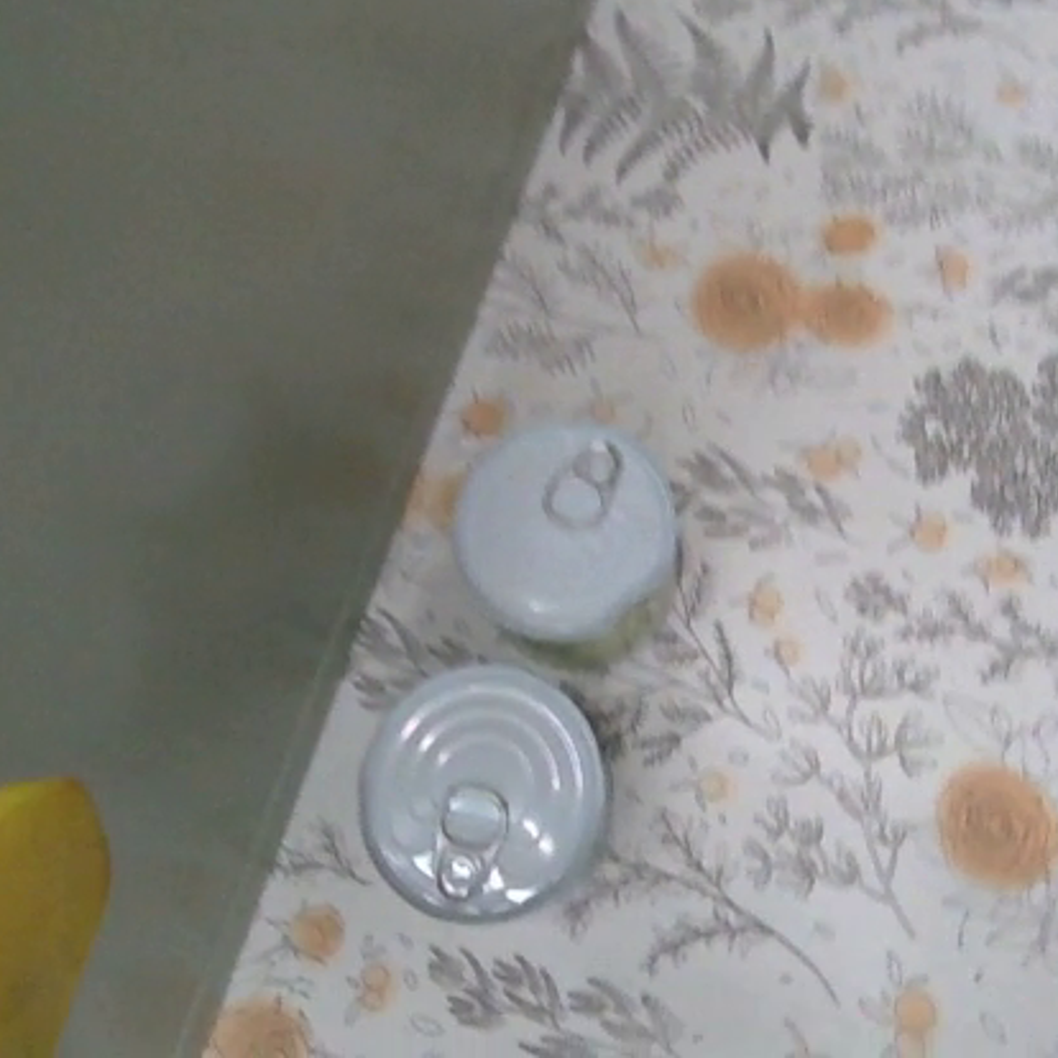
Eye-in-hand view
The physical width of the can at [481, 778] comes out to 7.4 centimeters.
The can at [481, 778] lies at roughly 29.9 centimeters from the camera.
